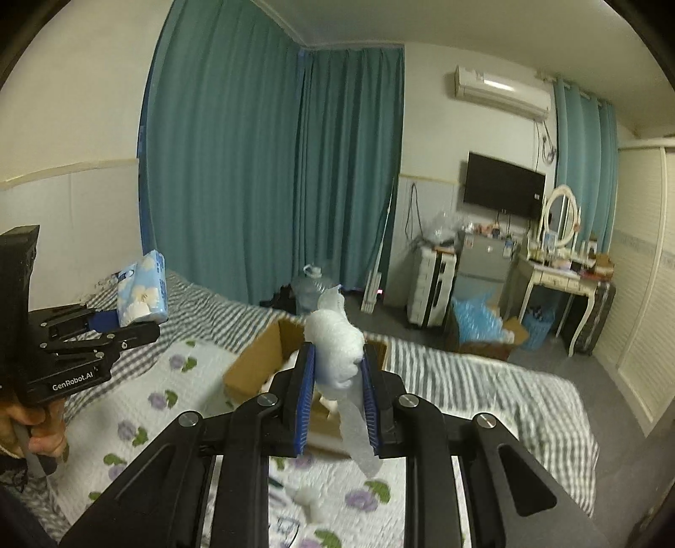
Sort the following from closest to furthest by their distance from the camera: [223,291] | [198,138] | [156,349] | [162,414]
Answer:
1. [162,414]
2. [156,349]
3. [198,138]
4. [223,291]

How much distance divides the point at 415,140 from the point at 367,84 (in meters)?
0.69

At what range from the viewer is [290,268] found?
2.46 metres

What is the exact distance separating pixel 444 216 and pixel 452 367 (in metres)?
1.62

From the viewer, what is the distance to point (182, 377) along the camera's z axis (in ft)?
1.48

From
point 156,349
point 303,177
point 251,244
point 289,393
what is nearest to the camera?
point 289,393

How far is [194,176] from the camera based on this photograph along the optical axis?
1.14m

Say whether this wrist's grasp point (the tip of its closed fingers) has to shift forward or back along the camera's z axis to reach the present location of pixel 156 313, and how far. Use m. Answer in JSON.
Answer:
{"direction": "forward", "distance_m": 0.040}

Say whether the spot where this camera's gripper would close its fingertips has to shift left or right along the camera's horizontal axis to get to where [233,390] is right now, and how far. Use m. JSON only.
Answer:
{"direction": "left", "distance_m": 0.150}

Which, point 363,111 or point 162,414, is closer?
point 162,414

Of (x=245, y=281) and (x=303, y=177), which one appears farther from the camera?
(x=303, y=177)

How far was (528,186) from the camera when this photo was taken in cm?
159.1

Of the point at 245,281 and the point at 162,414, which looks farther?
the point at 245,281

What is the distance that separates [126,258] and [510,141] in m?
2.66

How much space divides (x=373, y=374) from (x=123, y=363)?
22.44 inches

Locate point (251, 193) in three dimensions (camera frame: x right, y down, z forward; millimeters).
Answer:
(-588, -621, 1671)

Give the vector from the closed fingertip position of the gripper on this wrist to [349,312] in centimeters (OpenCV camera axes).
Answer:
(11.5, 21.3, 206.5)

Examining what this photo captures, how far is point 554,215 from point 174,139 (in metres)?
2.71

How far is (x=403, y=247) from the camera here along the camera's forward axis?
7.114 ft

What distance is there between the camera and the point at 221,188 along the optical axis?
1.37 meters

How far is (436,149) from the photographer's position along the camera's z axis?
1.82 meters

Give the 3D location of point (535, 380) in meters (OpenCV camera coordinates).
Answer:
(0.481, 0.235, 0.460)

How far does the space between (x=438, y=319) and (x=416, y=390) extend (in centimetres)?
149.6

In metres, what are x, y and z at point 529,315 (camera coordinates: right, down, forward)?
(1.495, 0.255, 1.597)

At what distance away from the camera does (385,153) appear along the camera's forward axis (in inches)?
79.05

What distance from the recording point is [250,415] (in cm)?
6.8

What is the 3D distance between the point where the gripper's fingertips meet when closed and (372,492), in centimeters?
30.9
